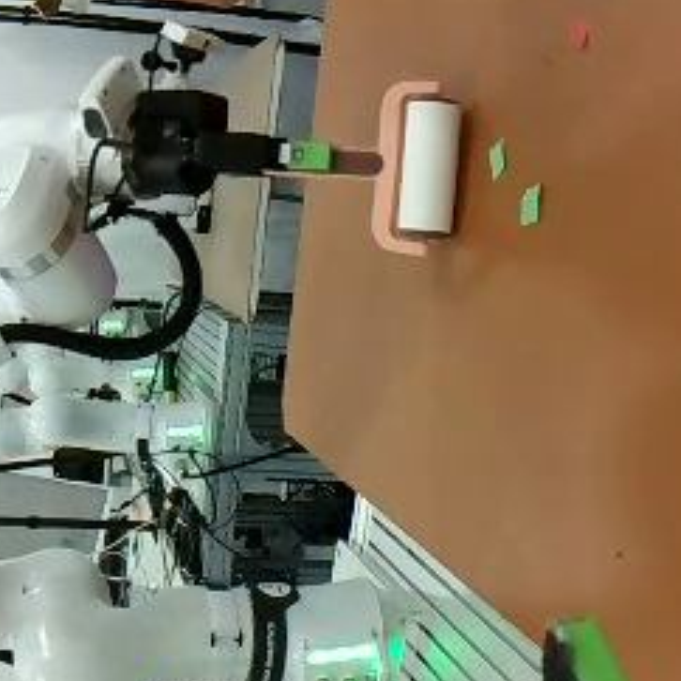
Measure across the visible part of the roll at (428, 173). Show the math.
Physical size: about 10.8 cm
Endpoints: (424, 235), (433, 100)
Apparent size = sqrt((433 - 424)^2 + (235 - 100)^2) = 135 px
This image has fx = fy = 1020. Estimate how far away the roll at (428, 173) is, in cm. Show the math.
Depth = focal length * physical size / apparent size = 1020 * 10.8 / 135 = 81.6 cm
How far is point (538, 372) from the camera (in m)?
0.699
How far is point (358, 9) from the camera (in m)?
1.167
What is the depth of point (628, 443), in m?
0.574
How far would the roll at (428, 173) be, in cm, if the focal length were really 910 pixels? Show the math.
Depth = focal length * physical size / apparent size = 910 * 10.8 / 135 = 72.8 cm
